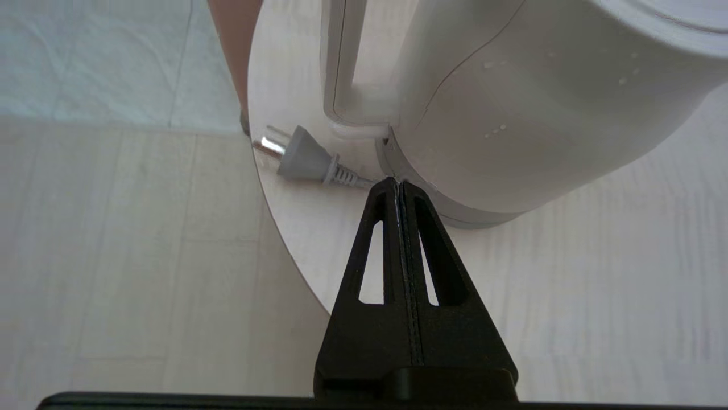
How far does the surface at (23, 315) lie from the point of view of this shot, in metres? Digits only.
0.900
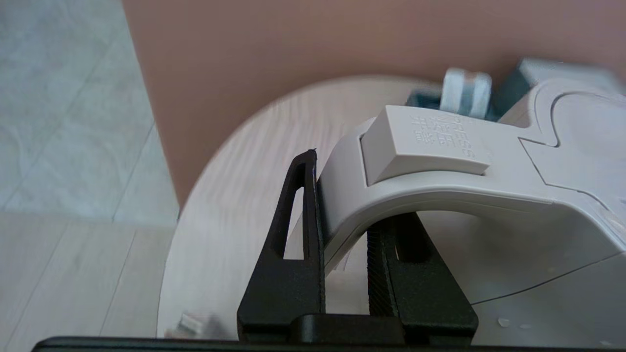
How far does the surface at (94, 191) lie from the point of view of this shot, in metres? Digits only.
1.075
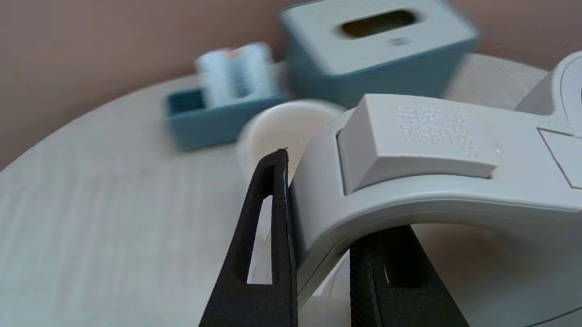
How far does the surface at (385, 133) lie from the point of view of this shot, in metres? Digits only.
0.084
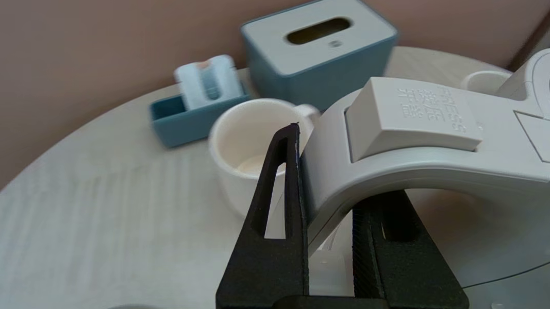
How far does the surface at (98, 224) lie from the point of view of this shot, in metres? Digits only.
0.373
